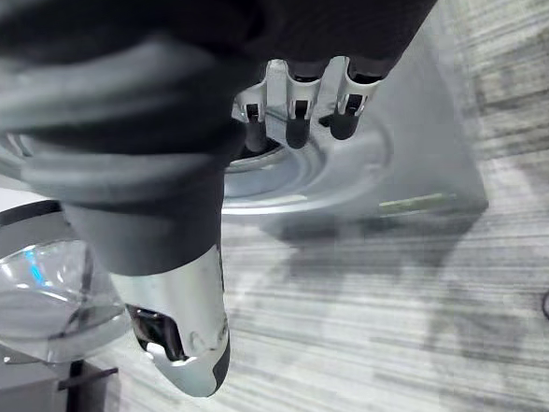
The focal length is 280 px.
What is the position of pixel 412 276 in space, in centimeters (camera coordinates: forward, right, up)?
(58.5, 28.1, -14.3)

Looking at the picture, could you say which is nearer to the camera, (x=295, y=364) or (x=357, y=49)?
(x=357, y=49)

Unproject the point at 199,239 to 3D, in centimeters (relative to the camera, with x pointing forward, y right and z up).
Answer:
(6.9, -1.9, -0.8)

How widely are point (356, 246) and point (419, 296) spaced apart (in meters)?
0.164

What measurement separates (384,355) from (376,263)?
0.189 metres

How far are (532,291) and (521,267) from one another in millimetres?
41

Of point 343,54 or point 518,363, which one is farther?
point 518,363

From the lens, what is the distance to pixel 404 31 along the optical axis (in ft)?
0.201

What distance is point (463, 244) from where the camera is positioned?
0.539 meters

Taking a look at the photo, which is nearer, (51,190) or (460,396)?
(51,190)

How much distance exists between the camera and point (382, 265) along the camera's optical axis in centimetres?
62.5

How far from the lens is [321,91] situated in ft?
0.443

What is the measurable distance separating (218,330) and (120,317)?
2.049 ft

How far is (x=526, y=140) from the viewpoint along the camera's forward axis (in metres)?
0.502

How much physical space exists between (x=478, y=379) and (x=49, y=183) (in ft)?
2.195

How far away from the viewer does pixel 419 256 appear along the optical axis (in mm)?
582

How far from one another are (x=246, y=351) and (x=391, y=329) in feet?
1.450

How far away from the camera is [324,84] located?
132mm

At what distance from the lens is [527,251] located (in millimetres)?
481

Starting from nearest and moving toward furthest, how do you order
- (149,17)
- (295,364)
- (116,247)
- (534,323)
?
(149,17) < (116,247) < (534,323) < (295,364)

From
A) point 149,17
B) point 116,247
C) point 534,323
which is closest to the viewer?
point 149,17

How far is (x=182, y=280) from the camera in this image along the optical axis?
2.77 inches

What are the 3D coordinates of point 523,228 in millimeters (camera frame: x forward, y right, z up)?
(488, 422, -38)
